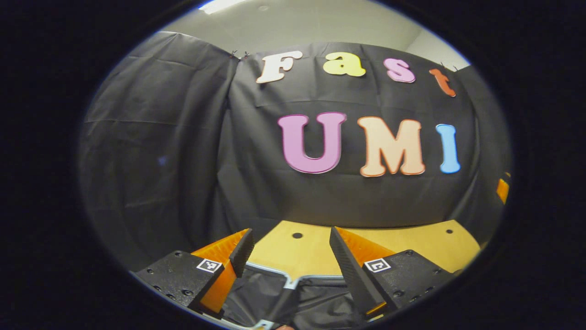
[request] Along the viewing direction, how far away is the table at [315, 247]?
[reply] ~52.3 cm
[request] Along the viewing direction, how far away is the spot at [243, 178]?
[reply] ~82.4 cm
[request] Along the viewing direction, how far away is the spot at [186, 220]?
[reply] ~61.2 cm
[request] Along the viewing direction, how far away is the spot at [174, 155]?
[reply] ~55.9 cm
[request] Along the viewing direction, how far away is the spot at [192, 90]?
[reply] ~57.0 cm
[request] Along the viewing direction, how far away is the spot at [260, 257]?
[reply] ~44.8 cm
